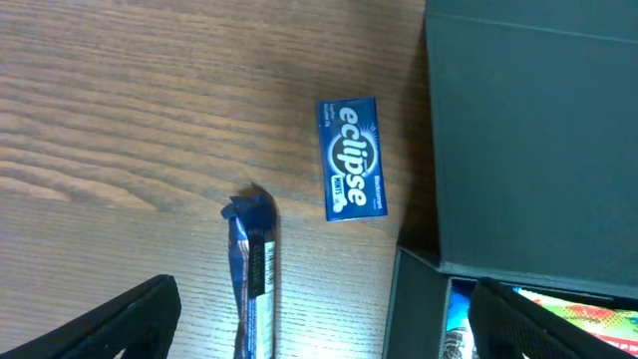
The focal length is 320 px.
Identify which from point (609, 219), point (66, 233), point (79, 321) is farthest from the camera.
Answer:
point (66, 233)

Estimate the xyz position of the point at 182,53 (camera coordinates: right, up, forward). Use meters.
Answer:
(-0.098, 0.089, 0.227)

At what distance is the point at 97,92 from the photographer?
0.225 meters

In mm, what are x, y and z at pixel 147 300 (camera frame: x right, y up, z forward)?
(-44, -30, 80)

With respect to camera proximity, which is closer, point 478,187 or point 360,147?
point 478,187

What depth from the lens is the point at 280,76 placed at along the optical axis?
227 millimetres

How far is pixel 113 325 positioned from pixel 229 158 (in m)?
0.165

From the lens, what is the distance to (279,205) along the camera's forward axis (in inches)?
8.82

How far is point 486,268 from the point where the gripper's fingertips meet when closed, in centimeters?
8.9

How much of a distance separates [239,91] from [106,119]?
0.095 meters

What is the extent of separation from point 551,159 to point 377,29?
14.0cm

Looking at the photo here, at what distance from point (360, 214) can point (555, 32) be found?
19.4 centimetres

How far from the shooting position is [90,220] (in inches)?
8.74

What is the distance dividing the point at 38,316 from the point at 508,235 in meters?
0.298

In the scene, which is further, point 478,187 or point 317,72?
point 317,72

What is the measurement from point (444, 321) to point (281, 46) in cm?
19.7

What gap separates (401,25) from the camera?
23.0cm

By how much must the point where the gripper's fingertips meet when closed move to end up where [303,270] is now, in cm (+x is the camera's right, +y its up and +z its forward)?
(-1.2, -2.9, 12.8)

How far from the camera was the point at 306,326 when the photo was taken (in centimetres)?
22.2

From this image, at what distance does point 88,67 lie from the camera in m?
0.226

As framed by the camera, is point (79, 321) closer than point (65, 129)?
Yes

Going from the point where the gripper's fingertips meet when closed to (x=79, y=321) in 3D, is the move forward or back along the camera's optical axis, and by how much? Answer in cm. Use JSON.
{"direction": "back", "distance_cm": 3.0}

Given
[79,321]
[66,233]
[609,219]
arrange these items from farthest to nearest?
[66,233] > [609,219] > [79,321]

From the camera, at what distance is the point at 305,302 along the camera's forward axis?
0.729 ft

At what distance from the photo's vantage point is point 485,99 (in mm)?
194

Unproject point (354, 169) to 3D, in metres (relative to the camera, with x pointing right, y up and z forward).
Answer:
(0.020, 0.007, 0.202)

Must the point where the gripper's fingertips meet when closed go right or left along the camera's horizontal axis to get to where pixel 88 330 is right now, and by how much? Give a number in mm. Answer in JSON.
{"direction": "left", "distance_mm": 44}
